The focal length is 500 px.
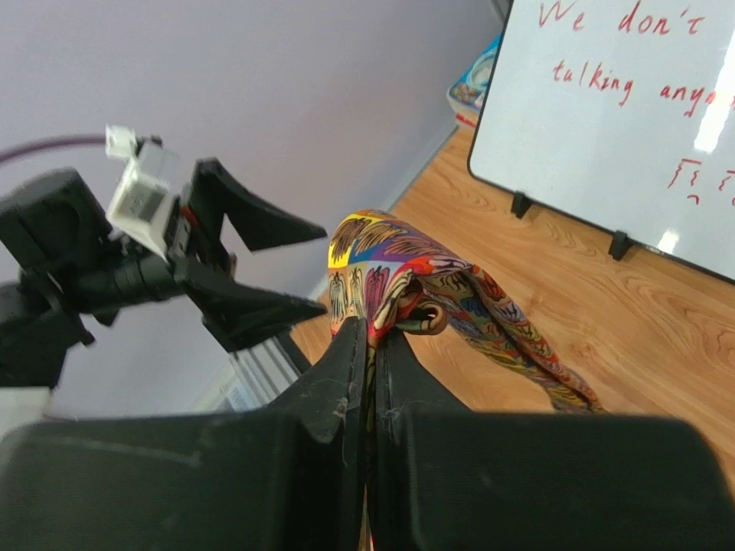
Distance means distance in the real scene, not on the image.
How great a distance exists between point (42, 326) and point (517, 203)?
556mm

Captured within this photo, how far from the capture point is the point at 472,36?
33.22 inches

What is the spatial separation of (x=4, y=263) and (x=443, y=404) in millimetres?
738

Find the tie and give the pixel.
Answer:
(416,281)

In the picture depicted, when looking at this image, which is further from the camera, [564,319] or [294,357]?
[294,357]

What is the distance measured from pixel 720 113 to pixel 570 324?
0.273 metres

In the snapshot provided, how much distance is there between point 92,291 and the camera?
39.2cm

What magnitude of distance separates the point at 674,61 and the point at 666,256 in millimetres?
210

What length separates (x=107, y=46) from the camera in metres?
0.597

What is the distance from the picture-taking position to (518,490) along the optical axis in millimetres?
31

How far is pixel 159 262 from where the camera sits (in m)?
0.383

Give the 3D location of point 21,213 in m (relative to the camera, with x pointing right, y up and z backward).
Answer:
(-0.242, 0.044, -0.345)

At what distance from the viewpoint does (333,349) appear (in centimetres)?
11.5

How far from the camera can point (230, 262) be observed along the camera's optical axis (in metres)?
0.448

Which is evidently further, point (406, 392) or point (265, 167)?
point (265, 167)

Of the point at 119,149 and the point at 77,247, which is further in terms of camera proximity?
the point at 77,247

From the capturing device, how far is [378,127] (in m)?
0.829

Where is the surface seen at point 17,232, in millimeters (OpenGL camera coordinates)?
(-248, 31, -352)
